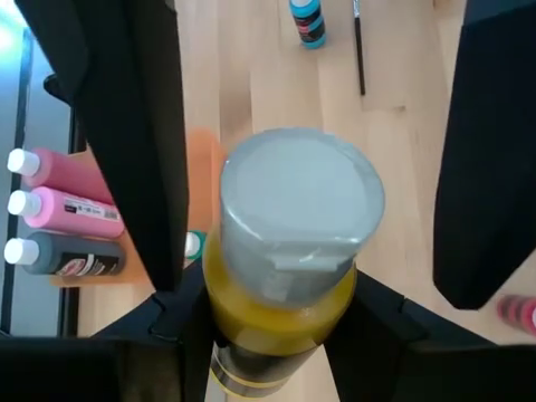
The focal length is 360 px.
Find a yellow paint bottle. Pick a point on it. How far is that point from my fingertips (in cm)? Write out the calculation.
Where the fingertips would meet: at (264, 267), depth ≈ 11.0 cm
Yellow paint bottle: at (300, 183), depth ≈ 6.0 cm
Ahead = object depth − fingertip depth = 6.0 − 11.0 = -5.0 cm
Right of the fingertips ≈ 0.1 cm
Down from the fingertips ≈ -2.3 cm
Total distance = √(ahead² + right² + down²) = √((-5.0)² + 0.1² + (-2.3)²) = 5.5 cm
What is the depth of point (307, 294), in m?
0.063
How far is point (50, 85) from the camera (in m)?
0.610
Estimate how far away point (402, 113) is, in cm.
42.0
